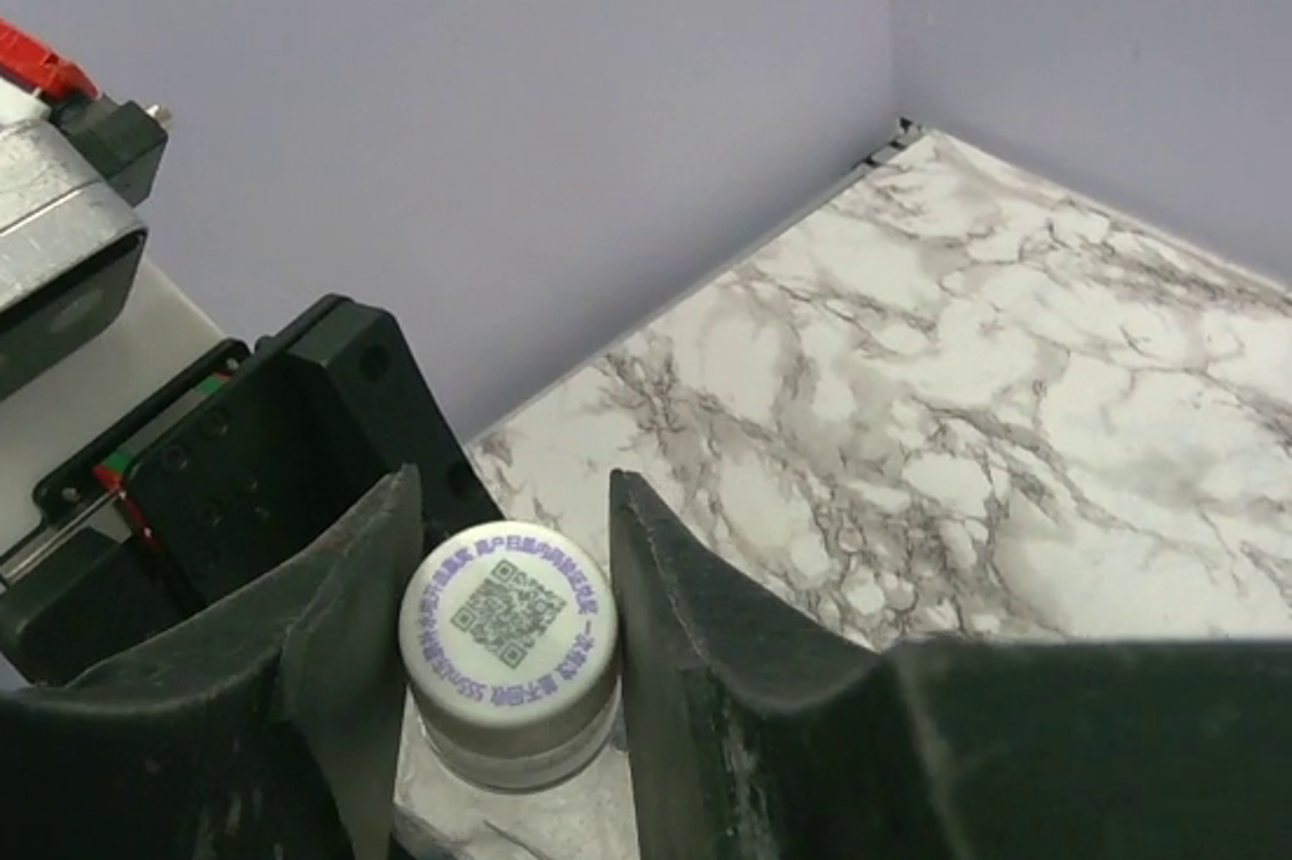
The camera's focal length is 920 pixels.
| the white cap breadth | 27 mm. |
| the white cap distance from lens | 119 mm. |
